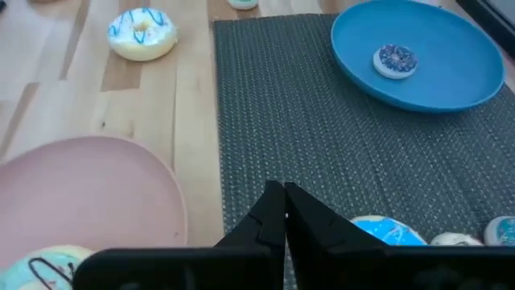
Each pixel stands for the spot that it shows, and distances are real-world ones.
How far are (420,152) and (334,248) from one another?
0.26 metres

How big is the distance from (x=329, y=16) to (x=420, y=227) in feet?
1.04

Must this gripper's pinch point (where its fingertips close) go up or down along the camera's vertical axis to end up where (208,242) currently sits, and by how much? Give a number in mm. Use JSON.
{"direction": "down", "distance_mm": 61}

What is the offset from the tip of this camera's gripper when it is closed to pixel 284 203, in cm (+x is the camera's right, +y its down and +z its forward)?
(-0.1, 0.0, -2.3)

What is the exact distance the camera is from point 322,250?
0.06 m

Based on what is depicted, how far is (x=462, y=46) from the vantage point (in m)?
0.34

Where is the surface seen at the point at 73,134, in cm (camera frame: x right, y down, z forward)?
(-19.4, -1.4, 27.5)

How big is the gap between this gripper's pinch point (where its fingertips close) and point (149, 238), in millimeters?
156

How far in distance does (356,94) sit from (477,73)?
0.500 ft

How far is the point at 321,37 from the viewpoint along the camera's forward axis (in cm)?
37.1

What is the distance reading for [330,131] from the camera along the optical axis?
0.28 metres

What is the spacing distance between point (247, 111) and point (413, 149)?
0.18 m

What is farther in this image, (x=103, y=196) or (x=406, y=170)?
(x=406, y=170)

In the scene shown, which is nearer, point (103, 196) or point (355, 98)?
point (103, 196)

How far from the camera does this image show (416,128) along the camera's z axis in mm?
288

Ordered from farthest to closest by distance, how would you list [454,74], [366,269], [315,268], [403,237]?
[454,74]
[403,237]
[315,268]
[366,269]

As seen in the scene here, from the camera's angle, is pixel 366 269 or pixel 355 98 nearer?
pixel 366 269

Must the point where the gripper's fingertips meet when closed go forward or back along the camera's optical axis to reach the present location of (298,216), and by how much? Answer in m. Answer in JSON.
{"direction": "back", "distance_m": 0.030}

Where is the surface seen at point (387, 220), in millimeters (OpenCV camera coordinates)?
(103, 57, 206)

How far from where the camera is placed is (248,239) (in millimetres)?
62

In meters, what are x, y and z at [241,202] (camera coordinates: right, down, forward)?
(-0.014, 0.050, 0.241)

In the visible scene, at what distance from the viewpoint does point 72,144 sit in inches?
9.50

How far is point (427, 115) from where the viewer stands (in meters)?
0.30

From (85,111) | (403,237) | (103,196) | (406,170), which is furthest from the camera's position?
(85,111)

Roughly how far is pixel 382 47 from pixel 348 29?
2.19 inches

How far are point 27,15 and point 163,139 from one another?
32.4 cm

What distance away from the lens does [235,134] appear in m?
0.28
